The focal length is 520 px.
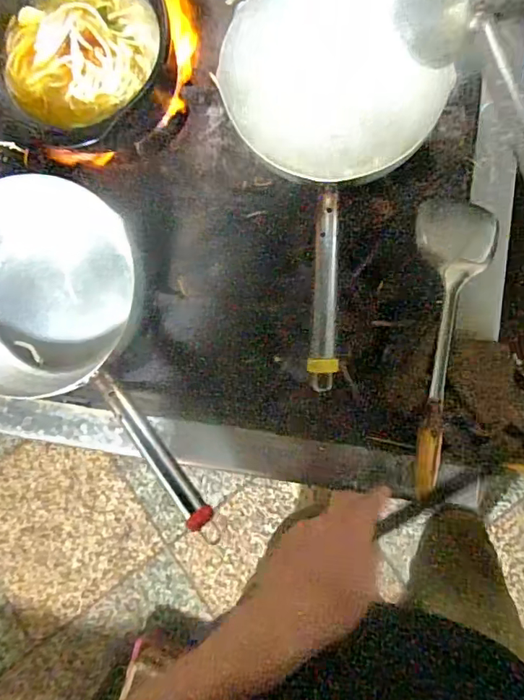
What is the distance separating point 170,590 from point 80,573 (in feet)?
0.821

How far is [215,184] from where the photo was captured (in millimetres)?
631

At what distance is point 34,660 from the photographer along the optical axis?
149.3 cm

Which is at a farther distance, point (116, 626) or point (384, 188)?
point (116, 626)

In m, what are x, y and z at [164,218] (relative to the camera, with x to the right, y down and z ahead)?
(-0.117, -0.160, 0.621)

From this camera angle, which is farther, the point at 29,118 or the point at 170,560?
the point at 170,560

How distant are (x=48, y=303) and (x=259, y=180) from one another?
0.302 meters

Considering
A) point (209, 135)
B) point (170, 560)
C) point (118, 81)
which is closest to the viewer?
point (118, 81)

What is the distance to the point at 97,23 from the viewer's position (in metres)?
0.578

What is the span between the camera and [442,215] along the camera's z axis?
580 mm

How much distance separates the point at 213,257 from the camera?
25.04 inches

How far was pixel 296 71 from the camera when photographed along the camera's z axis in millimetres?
565

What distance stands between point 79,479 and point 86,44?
3.806 ft

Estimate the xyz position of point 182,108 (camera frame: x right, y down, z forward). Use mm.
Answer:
(-96, -294, 616)

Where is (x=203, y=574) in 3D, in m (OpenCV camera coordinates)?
(-0.153, 0.592, 1.426)

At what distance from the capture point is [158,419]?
2.087 ft

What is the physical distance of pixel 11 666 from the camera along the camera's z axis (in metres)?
1.496

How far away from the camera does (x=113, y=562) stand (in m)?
1.483

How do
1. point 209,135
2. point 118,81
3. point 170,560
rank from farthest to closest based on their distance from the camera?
point 170,560 > point 209,135 > point 118,81

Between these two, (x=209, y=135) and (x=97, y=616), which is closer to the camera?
(x=209, y=135)

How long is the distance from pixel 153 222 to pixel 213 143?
126mm

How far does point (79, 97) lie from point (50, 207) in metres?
0.128

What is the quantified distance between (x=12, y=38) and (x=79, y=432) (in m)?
0.469
